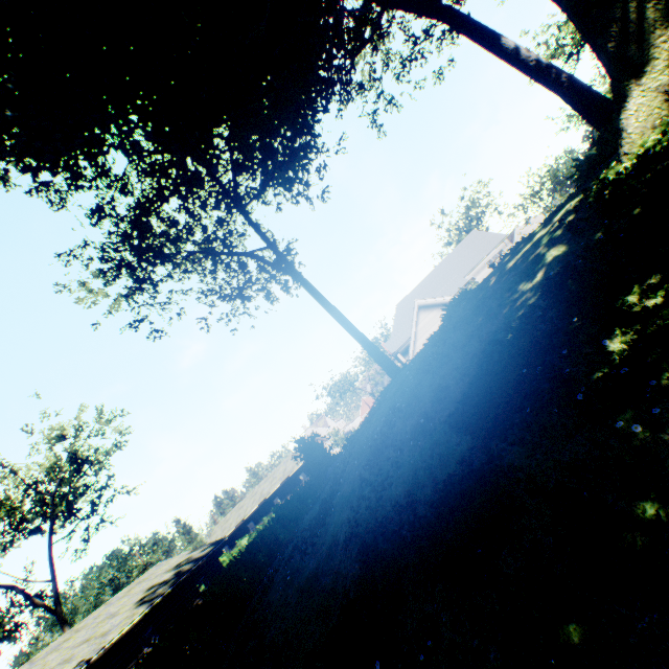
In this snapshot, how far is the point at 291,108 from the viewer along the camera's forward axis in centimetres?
1745

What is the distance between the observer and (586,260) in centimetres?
536

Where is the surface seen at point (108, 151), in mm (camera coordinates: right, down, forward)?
(-10476, -8492, 15484)

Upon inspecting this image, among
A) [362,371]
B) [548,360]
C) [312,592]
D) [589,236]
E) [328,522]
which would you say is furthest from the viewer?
[362,371]

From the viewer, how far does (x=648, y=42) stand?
603 cm

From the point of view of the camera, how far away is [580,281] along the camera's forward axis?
16.8 ft

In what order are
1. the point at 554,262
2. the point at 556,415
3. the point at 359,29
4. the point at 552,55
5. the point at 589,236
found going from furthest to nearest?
the point at 552,55, the point at 359,29, the point at 554,262, the point at 589,236, the point at 556,415

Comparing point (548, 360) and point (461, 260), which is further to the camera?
point (461, 260)

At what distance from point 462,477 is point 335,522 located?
186 inches

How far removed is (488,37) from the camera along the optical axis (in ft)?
39.8

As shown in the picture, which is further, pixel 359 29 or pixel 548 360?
pixel 359 29

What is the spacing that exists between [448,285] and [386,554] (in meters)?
34.3

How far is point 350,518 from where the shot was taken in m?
7.42

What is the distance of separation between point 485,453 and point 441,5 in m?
16.4

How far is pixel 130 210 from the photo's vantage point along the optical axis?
17016 mm

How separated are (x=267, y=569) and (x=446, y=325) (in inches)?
577

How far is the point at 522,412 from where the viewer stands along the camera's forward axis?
4.57 metres

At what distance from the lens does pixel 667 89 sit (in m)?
5.93

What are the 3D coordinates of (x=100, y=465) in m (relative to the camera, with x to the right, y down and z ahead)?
(-27.65, 15.53, 39.59)

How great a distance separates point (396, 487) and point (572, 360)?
3.81 metres

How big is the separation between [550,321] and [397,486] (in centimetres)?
395

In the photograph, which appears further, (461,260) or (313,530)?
(461,260)

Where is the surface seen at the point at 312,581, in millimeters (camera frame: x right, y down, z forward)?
(-476, 5240, 7090)
